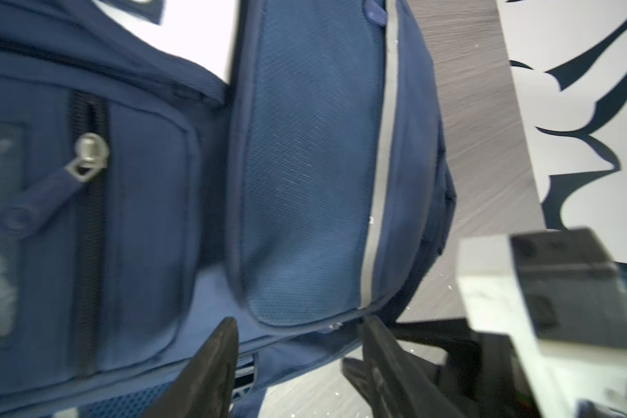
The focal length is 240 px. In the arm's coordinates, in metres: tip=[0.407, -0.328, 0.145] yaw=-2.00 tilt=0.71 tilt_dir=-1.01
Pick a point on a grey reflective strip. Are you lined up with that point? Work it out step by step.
Grey reflective strip: at (389, 108)
Spot straight below the gripper: (268, 309)
Error right in the picture ≈ 0.080 m
Error up in the picture ≈ 0.114 m
Picture right, in the arm's axes = (cos(yaw), sin(yaw)) = (cos(-2.00), sin(-2.00)) = (-0.416, -0.909)
Picture up, in the arm's axes = (-sin(yaw), cos(yaw)) = (0.909, -0.416)
Move = error right × picture right + error up × picture up = 0.080 × (-0.416, -0.909) + 0.114 × (0.909, -0.416) = (0.070, -0.120) m
Goal = tip + move = (0.407, -0.328) + (0.070, -0.120) = (0.477, -0.448) m
Distance to move = √(0.070² + (-0.120)²) = 0.139 m
Lined up (within 0.02 m)? 0.139 ≥ 0.02, so no
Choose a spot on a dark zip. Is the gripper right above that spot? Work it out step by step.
Dark zip: at (89, 120)
Spot straight below the gripper: (268, 309)
Error right in the picture ≈ -0.077 m
Error up in the picture ≈ 0.079 m
Picture right, in the arm's axes = (cos(yaw), sin(yaw)) = (cos(-2.00), sin(-2.00)) = (-0.416, -0.909)
Picture up, in the arm's axes = (-sin(yaw), cos(yaw)) = (0.909, -0.416)
Move = error right × picture right + error up × picture up = -0.077 × (-0.416, -0.909) + 0.079 × (0.909, -0.416) = (0.104, 0.037) m
Goal = tip + move = (0.407, -0.328) + (0.104, 0.037) = (0.511, -0.291) m
Distance to move = √(0.104² + 0.037²) = 0.110 m
Lined up (within 0.02 m)? 0.110 ≥ 0.02, so no
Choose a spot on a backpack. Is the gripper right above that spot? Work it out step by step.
Backpack: at (164, 200)
Spot straight below the gripper: (268, 309)
Error right in the picture ≈ -0.051 m
Error up in the picture ≈ 0.051 m
Picture right, in the arm's axes = (cos(yaw), sin(yaw)) = (cos(-2.00), sin(-2.00)) = (-0.416, -0.909)
Picture up, in the arm's axes = (-sin(yaw), cos(yaw)) = (0.909, -0.416)
Move = error right × picture right + error up × picture up = -0.051 × (-0.416, -0.909) + 0.051 × (0.909, -0.416) = (0.068, 0.025) m
Goal = tip + move = (0.407, -0.328) + (0.068, 0.025) = (0.475, -0.303) m
Distance to move = √(0.068² + 0.025²) = 0.072 m
Lined up (within 0.02 m)? 0.072 ≥ 0.02, so no
